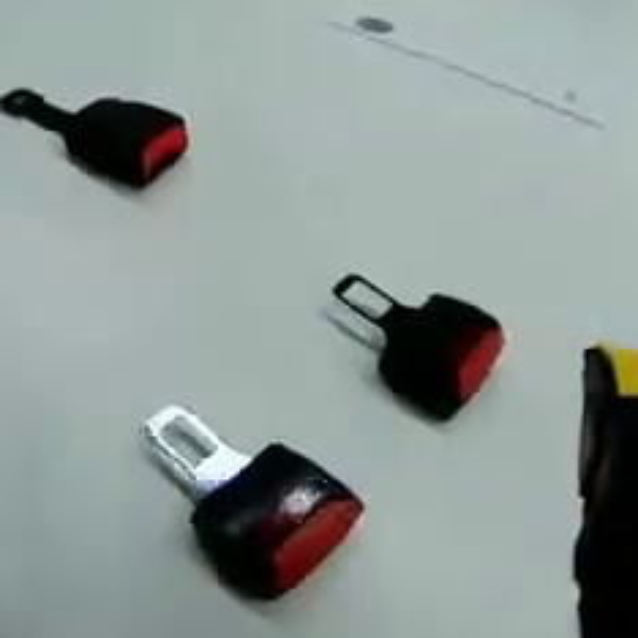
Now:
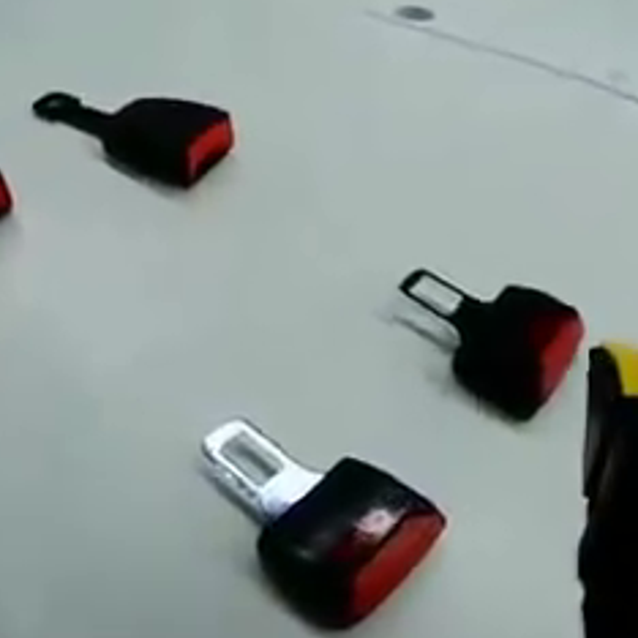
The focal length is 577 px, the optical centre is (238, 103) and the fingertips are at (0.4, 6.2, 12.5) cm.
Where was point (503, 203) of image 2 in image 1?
[442, 213]
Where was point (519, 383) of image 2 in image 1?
[441, 384]
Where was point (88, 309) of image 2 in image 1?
[44, 301]
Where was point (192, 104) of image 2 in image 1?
[149, 108]
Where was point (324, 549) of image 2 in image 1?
[250, 525]
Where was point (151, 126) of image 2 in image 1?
[110, 127]
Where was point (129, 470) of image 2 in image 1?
[74, 448]
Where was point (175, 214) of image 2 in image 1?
[130, 212]
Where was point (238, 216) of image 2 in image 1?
[188, 217]
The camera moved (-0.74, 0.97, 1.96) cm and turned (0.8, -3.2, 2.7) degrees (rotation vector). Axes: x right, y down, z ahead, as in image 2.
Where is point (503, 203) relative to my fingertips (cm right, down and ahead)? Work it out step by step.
In image 1: (442, 213)
Lens distortion: too large to triangulate
Estimated depth ≈ 31.2 cm
Right of the camera ≈ 15.6 cm
Down from the camera ≈ 5.9 cm
Offset = (right, down, depth) - fingertips = (15.6, 5.9, 31.2) - (0.4, 6.2, 12.5) = (15.2, -0.3, 18.7) cm
Between the fingers? no
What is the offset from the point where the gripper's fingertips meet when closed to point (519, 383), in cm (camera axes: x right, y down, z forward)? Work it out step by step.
In image 1: (441, 384)
Lens distortion: too large to triangulate
Estimated depth ≈ 18.6 cm
Right of the camera ≈ 10.9 cm
Down from the camera ≈ 10.9 cm
Offset = (right, down, depth) - fingertips = (10.9, 10.9, 18.6) - (0.4, 6.2, 12.5) = (10.5, 4.7, 6.1) cm
Between the fingers? no
